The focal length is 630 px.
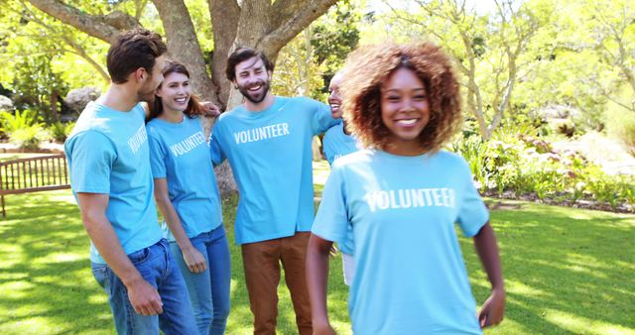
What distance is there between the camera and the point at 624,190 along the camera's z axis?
1135 centimetres

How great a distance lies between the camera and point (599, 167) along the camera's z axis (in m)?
13.0

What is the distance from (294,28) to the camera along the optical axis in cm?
802

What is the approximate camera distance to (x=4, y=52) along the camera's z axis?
16719mm

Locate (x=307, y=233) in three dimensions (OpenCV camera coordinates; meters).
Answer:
(-0.06, 0.39, 3.75)

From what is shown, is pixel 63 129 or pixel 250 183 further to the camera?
pixel 63 129

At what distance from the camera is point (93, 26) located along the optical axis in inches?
354

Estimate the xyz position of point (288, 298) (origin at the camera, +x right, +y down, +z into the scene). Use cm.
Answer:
(-26, 118, 565)

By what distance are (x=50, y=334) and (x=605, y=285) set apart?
4995 millimetres

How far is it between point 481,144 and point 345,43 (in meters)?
15.5

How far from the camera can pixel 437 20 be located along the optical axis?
58.3 ft

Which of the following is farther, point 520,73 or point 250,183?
point 520,73

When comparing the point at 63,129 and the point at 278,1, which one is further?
the point at 63,129

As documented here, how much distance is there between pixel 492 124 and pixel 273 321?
15.1 meters

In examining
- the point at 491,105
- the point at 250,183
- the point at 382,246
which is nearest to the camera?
the point at 382,246

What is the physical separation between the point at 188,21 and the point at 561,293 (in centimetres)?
643

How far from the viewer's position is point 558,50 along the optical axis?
2005 centimetres

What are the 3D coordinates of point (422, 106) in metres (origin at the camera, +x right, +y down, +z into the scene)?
(0.35, -0.21, 2.14)

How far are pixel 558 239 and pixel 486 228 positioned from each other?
6.55 meters

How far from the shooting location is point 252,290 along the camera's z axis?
12.3 feet

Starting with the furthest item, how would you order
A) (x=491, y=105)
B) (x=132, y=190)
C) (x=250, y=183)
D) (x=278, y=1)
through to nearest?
(x=491, y=105) > (x=278, y=1) > (x=250, y=183) > (x=132, y=190)

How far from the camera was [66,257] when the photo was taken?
7.43 metres

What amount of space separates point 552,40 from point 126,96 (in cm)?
1813
